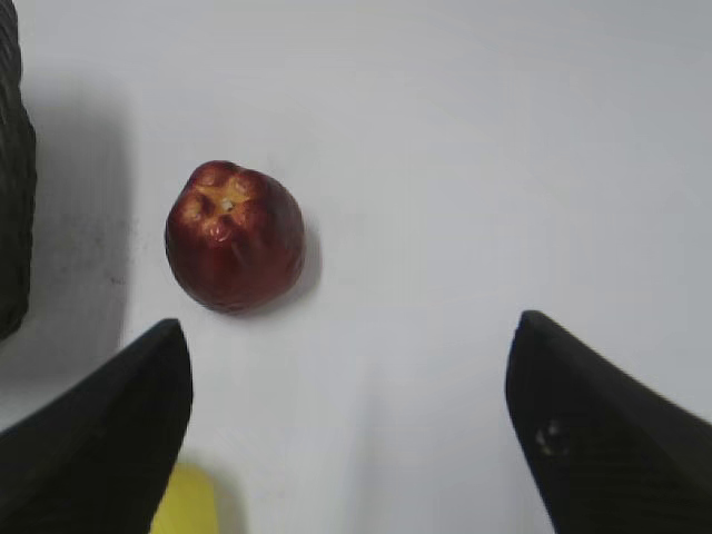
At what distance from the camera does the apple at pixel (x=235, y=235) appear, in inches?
Maybe 8.7 in.
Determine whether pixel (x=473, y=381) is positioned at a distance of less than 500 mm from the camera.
yes
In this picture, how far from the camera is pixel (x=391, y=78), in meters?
Its depth is about 0.317 m.
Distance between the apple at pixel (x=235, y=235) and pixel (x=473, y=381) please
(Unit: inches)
Estimated: 5.7 in.
